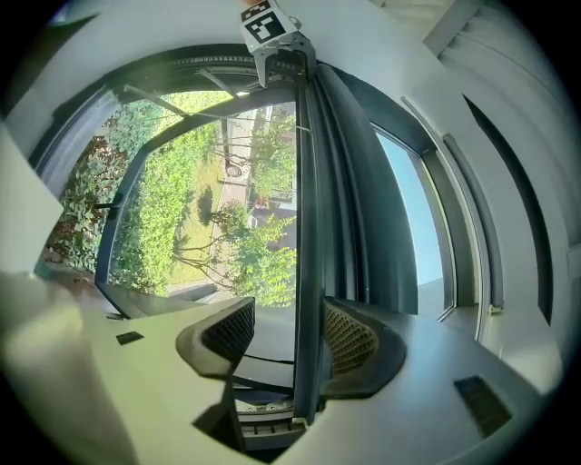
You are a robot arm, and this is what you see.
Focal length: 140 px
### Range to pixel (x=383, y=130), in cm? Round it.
I'd say 44 centimetres.

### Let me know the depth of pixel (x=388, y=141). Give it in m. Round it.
The depth is 0.48 metres.

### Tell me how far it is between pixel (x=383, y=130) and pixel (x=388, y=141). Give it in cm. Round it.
6 centimetres

